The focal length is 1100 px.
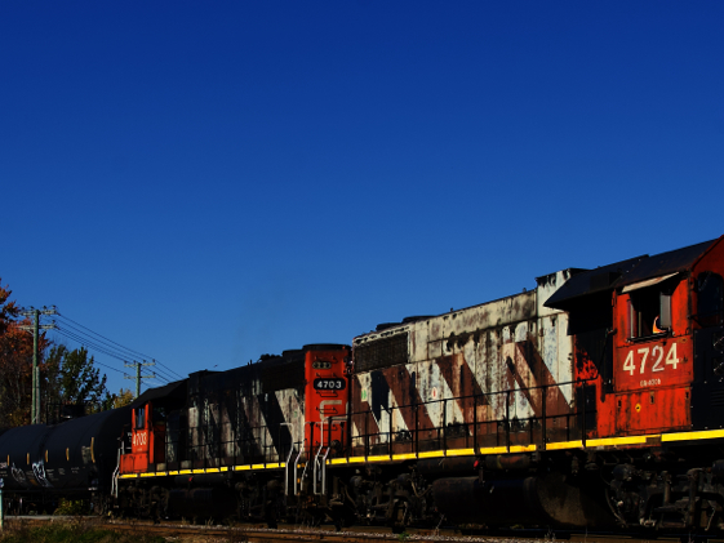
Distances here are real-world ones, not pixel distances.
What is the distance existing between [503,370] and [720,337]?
514cm

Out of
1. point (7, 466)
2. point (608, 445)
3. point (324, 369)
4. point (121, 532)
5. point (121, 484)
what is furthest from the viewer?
point (7, 466)

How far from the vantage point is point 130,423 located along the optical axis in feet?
104

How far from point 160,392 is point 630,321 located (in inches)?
678

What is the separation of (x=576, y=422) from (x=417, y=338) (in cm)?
521

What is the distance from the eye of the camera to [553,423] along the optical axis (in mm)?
17684

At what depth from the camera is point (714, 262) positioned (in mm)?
15138

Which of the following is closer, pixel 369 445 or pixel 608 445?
pixel 608 445

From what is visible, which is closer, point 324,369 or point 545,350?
point 545,350

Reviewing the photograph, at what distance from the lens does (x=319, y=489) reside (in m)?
22.8

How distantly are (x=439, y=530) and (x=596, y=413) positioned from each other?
593cm

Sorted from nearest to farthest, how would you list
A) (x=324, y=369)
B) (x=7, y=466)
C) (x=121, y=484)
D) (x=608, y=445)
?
1. (x=608, y=445)
2. (x=324, y=369)
3. (x=121, y=484)
4. (x=7, y=466)

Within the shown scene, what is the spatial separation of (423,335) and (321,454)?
11.7 feet

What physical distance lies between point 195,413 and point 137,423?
313cm

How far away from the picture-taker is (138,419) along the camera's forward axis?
31.0 metres

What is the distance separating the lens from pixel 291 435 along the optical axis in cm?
2442

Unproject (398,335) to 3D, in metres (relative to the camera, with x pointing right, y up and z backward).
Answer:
(0.73, -1.33, -22.34)

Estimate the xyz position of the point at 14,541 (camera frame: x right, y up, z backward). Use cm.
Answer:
(-644, -501, -2003)

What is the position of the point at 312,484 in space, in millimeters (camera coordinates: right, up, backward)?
(-1042, -4520, -23113)

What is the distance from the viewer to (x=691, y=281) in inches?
598

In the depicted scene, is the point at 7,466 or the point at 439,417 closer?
the point at 439,417

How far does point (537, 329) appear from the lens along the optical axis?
1848cm

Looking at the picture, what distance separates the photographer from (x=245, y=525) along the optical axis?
25591 mm
